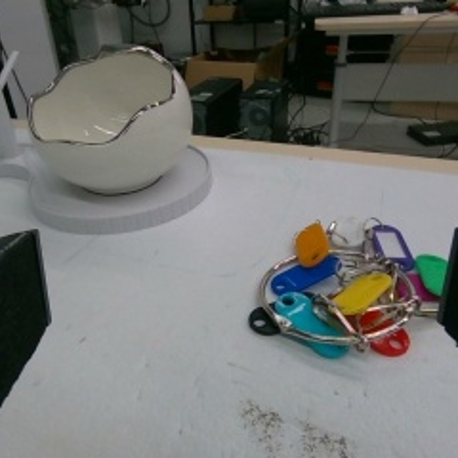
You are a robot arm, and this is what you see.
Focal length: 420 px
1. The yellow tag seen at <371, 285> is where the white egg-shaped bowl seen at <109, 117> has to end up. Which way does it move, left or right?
right
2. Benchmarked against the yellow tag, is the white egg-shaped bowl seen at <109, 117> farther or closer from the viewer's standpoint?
farther
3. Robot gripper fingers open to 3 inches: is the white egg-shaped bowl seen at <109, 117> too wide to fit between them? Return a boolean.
true
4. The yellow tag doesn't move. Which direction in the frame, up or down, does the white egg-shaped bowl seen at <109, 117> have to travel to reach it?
down
